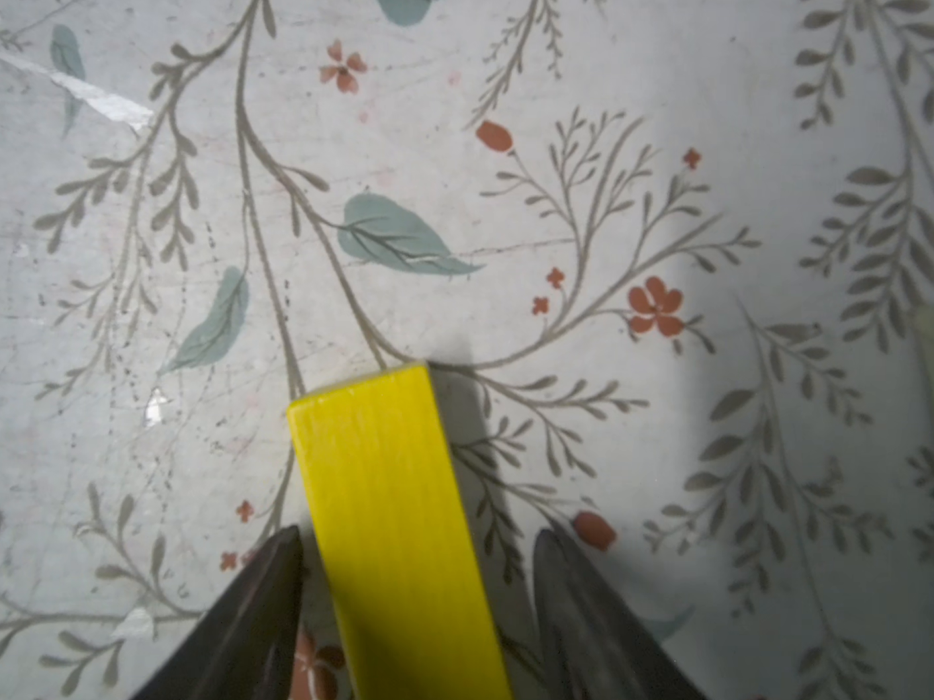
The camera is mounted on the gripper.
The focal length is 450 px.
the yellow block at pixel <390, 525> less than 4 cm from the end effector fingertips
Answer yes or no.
yes
